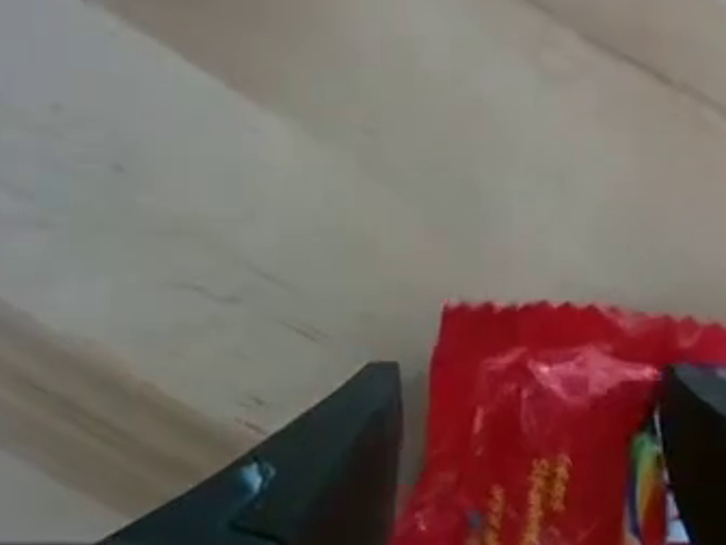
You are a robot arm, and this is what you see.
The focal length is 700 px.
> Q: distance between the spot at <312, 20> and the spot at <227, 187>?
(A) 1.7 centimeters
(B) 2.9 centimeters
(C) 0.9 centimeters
(B) 2.9 centimeters
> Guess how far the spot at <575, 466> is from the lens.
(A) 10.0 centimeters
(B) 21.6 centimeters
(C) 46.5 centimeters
(A) 10.0 centimeters
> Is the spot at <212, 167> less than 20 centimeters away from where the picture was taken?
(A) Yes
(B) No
(A) Yes
